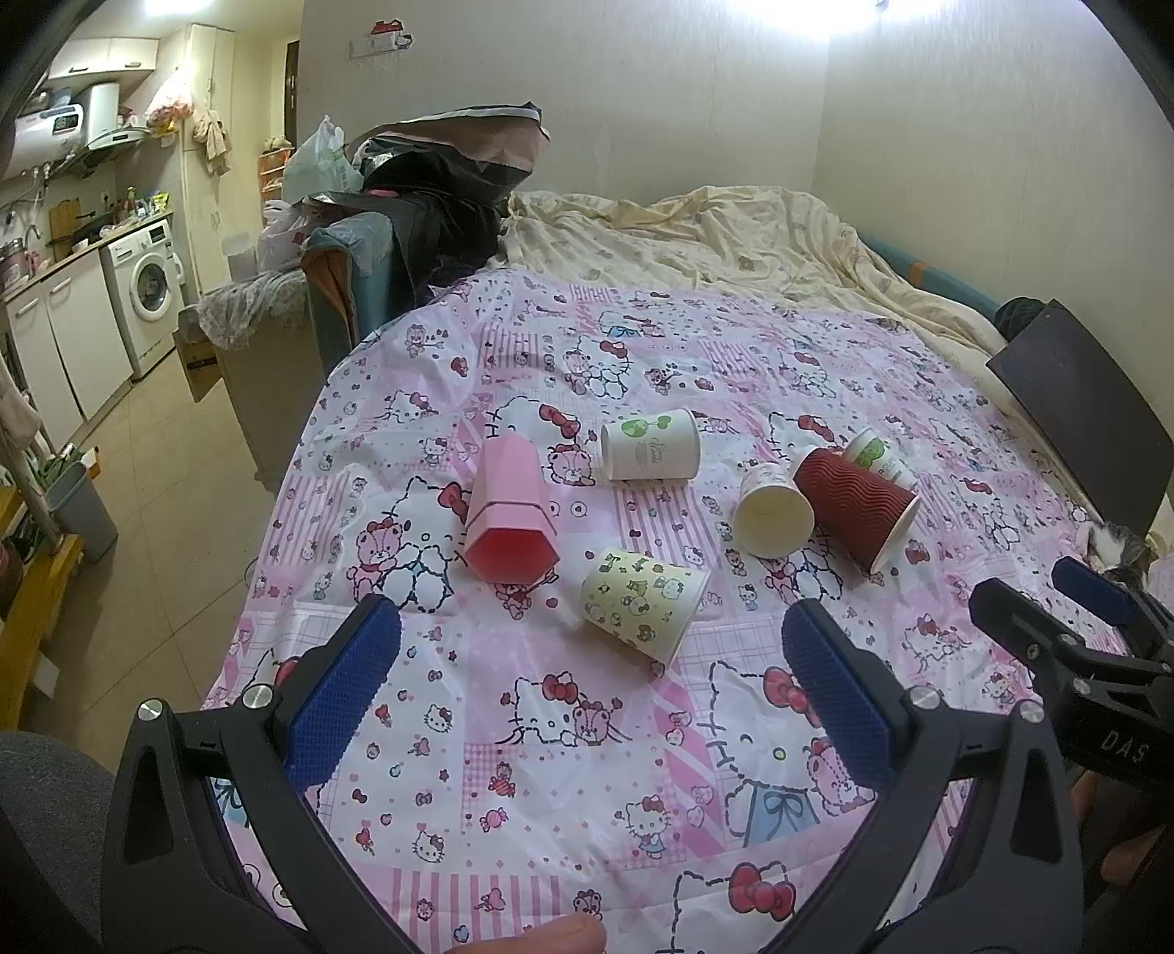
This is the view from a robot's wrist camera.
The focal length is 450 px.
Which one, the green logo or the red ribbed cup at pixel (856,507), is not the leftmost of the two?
The red ribbed cup.
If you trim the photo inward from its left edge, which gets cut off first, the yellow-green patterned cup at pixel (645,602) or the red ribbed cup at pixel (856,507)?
The yellow-green patterned cup.
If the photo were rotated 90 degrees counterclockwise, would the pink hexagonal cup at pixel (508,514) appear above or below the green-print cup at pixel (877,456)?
Below.
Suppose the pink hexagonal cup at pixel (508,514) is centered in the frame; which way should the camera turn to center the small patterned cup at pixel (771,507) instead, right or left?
Right.
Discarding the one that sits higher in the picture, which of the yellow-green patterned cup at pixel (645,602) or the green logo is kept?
The yellow-green patterned cup.
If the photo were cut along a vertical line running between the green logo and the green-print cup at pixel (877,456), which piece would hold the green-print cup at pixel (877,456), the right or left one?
Right.
